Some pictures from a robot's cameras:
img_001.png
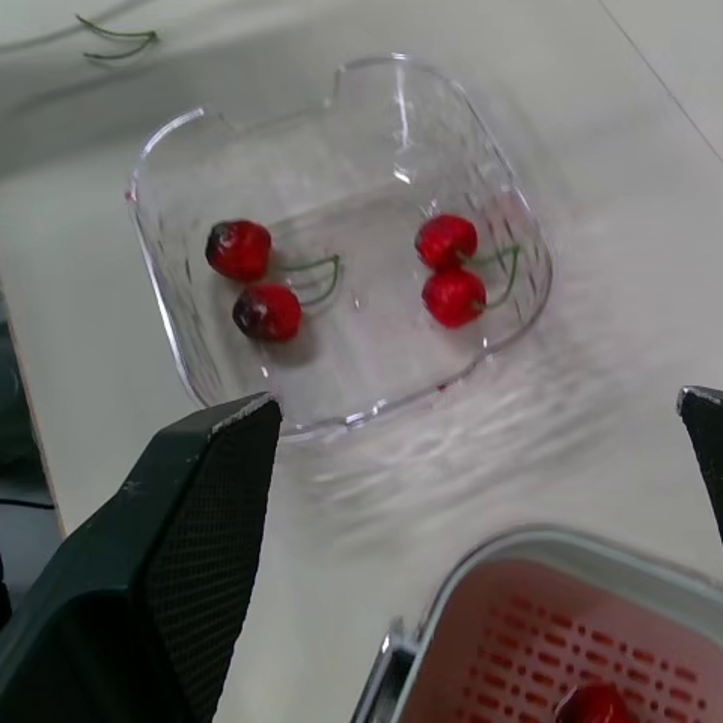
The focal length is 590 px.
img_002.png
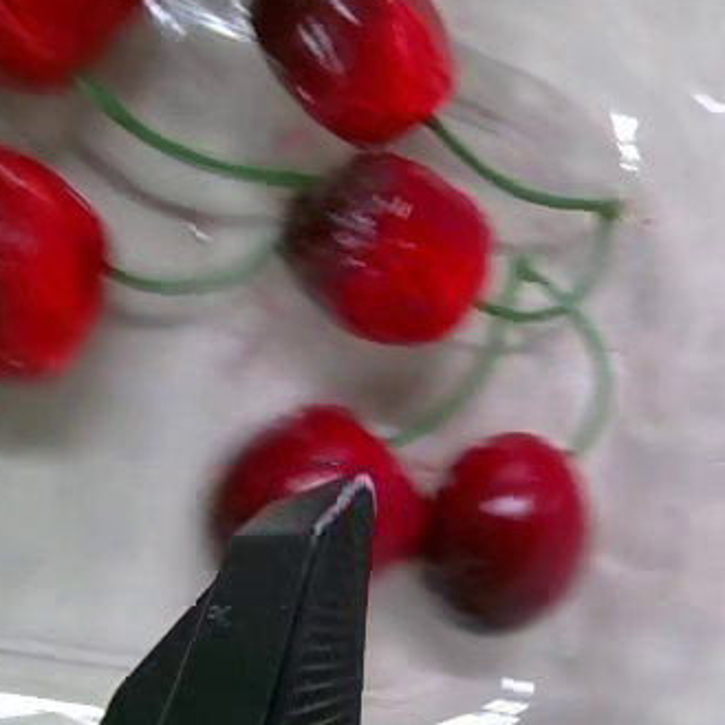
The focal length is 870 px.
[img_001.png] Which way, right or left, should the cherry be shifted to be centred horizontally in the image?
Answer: Right.
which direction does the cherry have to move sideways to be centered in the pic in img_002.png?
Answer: Left.
